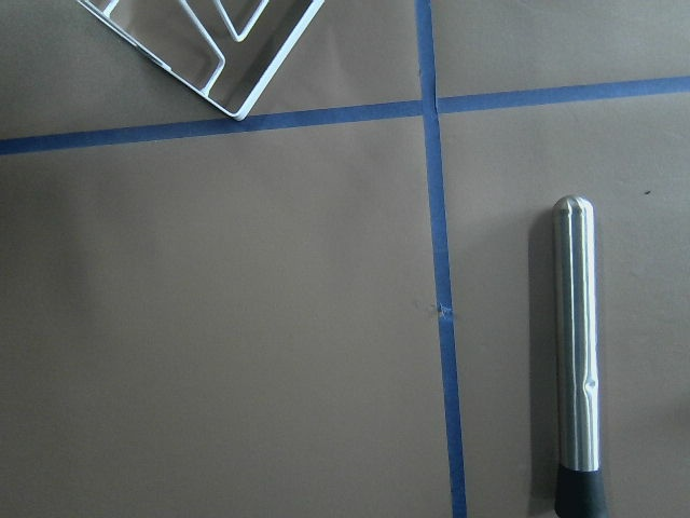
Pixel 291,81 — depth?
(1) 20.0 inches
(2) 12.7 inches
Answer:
(2)
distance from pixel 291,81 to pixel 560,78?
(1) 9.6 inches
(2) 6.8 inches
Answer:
(2)
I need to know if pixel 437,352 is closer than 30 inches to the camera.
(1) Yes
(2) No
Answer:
(1)
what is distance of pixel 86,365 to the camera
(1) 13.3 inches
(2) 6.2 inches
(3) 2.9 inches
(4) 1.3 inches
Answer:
(1)
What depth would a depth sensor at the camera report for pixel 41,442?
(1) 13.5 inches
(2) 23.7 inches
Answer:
(1)
